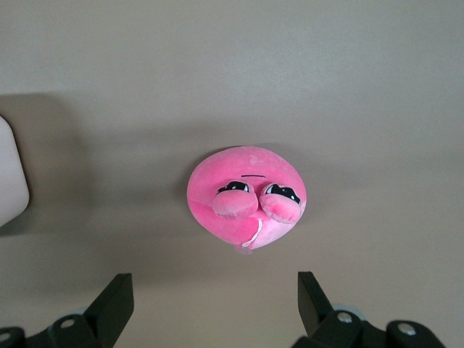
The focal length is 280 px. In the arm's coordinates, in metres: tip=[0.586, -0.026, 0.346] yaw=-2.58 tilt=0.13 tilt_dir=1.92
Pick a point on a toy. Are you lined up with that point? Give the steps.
Toy: at (246, 196)
Going straight down, the gripper lands at: (227, 188)
Offset right in the picture ~ 0.023 m
Offset up in the picture ~ -0.006 m
Picture right, in the arm's axes = (cos(yaw), sin(yaw)) = (cos(-2.58), sin(-2.58)) = (-0.846, -0.533)
Picture up, in the arm's axes = (-sin(yaw), cos(yaw)) = (0.533, -0.846)
Move = offset right * picture right + offset up * picture up = 0.023 * (-0.846, -0.533) + (-0.006) * (0.533, -0.846) = (-0.023, -0.007) m
New position = tip + move = (0.586, -0.026) + (-0.023, -0.007) = (0.563, -0.033) m
Distance to move = sqrt((-0.023)**2 + (-0.007)**2) = 0.024 m
Lined up (within 0.02 m)? 0.024 >= 0.02, so no
